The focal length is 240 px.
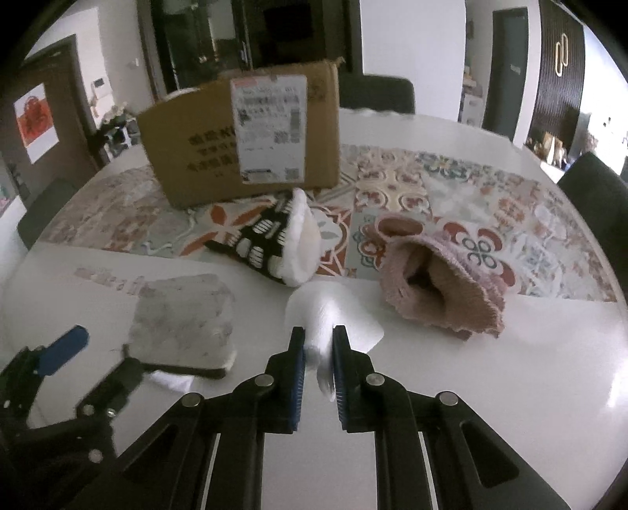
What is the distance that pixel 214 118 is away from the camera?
201mm

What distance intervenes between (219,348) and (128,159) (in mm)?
848

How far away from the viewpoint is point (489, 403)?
4.72 inches

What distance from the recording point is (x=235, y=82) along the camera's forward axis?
0.174 m

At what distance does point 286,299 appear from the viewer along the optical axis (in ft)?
0.627

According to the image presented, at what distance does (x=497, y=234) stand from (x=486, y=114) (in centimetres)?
368.9

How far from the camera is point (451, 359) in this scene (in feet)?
0.482

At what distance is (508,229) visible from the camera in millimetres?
228

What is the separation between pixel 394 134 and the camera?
0.419 meters

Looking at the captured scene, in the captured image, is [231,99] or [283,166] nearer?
[231,99]

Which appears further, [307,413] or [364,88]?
[364,88]

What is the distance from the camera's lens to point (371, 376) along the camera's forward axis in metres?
0.079

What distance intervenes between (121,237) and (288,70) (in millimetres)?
321

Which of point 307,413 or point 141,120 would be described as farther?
point 141,120

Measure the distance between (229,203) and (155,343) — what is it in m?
0.197

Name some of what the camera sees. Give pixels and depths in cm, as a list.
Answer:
- white soft cloth [334, 314]: 13.2 cm
- cardboard box [247, 141]: 22.9 cm
- black-and-white patterned slipper [275, 243]: 16.8 cm

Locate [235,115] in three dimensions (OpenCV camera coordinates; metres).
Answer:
(-0.085, -0.160, 0.203)

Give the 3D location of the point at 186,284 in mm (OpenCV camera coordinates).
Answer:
(-103, 11, 169)
